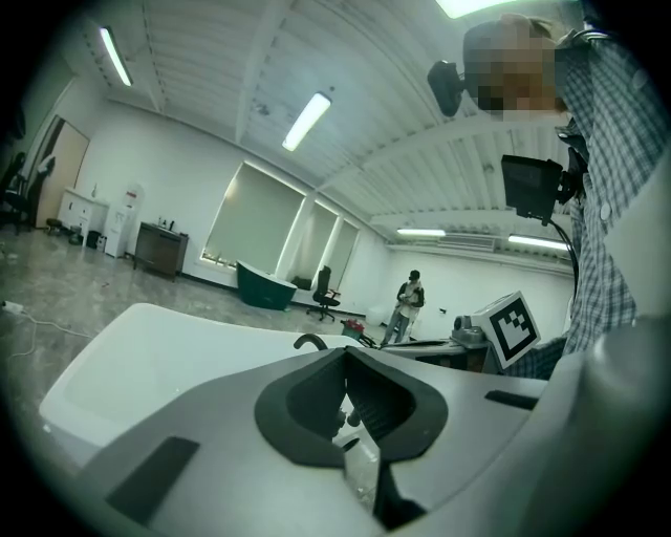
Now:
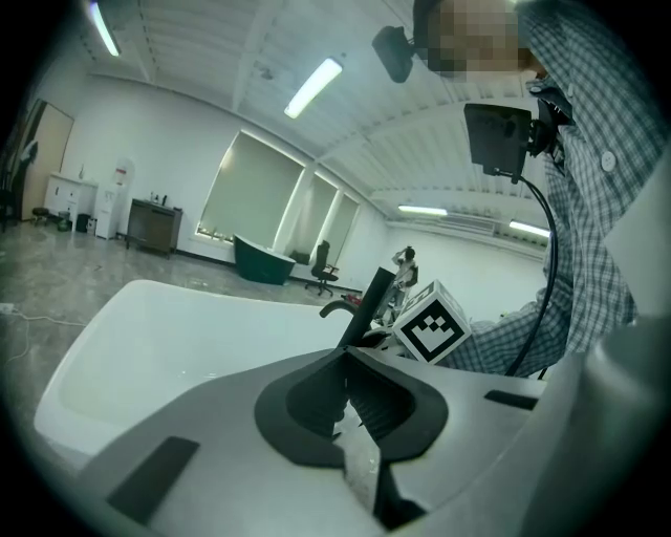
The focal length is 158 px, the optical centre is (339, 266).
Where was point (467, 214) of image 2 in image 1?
[465, 233]
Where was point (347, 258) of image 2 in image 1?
[349, 283]
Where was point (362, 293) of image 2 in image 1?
[365, 317]
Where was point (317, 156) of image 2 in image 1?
[316, 186]
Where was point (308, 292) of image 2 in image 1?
[310, 317]
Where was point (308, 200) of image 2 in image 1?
[309, 228]
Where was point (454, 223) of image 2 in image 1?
[453, 243]
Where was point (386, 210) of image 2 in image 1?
[386, 234]
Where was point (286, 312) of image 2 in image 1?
[277, 339]
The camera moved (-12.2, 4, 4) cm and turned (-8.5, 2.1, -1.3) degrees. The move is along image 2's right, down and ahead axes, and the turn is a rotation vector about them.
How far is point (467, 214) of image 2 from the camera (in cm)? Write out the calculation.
Match in image 1: (465, 233)
Lens distortion: too large to triangulate
Depth by eye ≈ 315.9 cm
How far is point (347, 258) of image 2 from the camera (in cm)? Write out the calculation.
Match in image 1: (349, 283)
Lens distortion: small
Without the rotation = (349, 283) rotated by (8.5, -2.1, 1.3) degrees = (343, 260)
Disparity in x = 343 - 347 = -4 px, too small to triangulate
Depth by eye ≈ 505.2 cm
